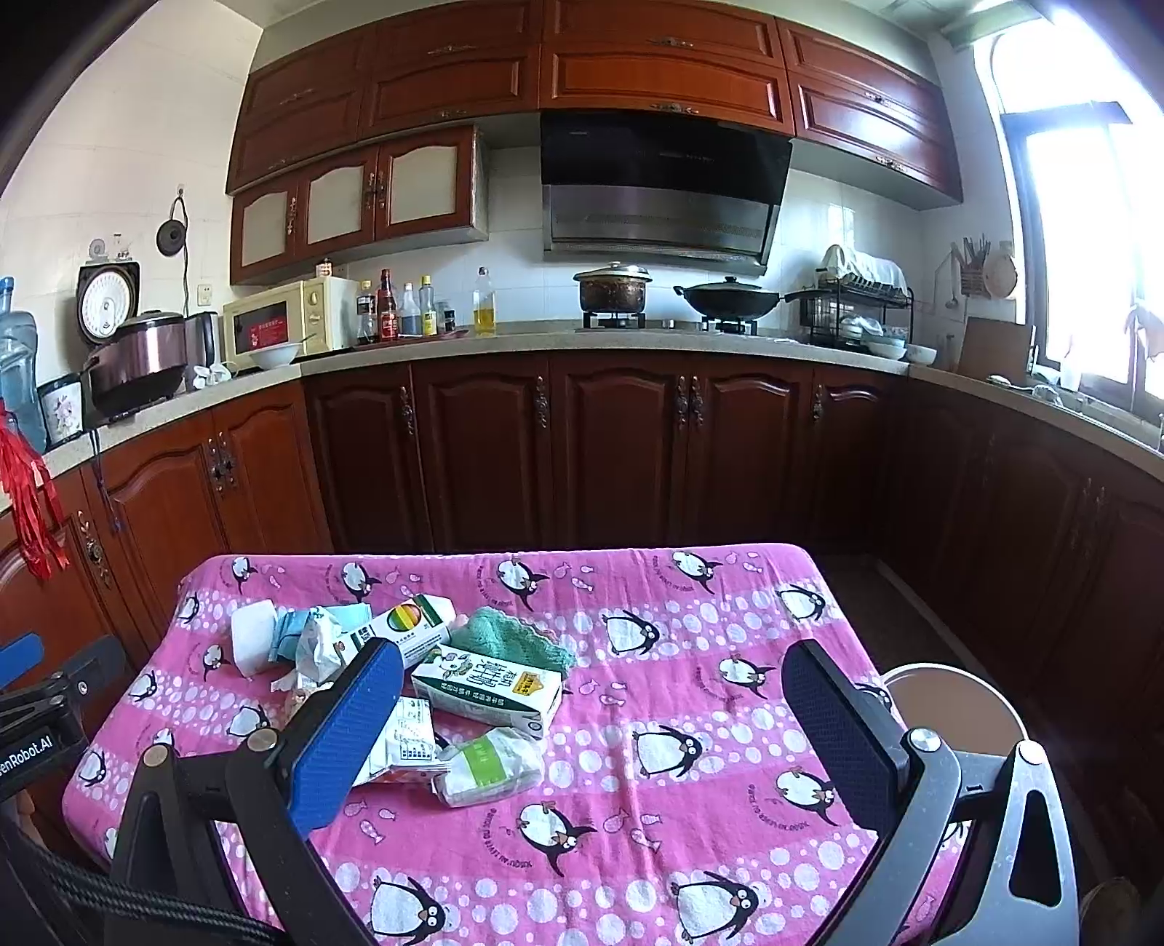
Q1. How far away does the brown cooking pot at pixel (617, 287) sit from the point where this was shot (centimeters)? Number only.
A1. 128

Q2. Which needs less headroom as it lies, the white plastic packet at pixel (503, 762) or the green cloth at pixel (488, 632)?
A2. white plastic packet

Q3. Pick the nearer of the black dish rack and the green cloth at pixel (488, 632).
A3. green cloth

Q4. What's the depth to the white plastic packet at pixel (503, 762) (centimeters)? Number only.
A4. 29

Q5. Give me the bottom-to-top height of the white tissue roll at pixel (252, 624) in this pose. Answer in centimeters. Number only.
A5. 4

